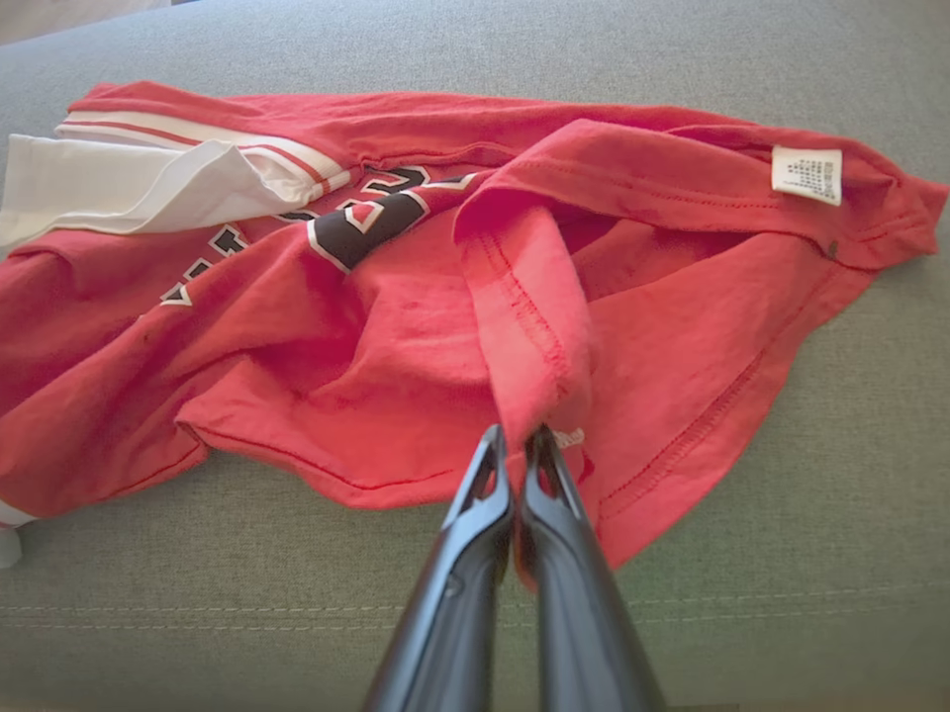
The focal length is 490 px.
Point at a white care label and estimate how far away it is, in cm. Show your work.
Pixel: (806, 169)
Edge pixels: (772, 174), (840, 177)
Size in pixels = √((840 - 772)² + (177 - 174)²) = 68 px
Real size ≈ 2.6 cm
Depth = focal length × real size / size in pixels = 490 × 2.6 / 68 = 18.7 cm
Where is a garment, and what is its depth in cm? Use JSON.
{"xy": [603, 285], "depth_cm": 19.3}
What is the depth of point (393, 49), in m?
0.297
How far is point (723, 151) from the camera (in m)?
0.192
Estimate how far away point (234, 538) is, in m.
0.191
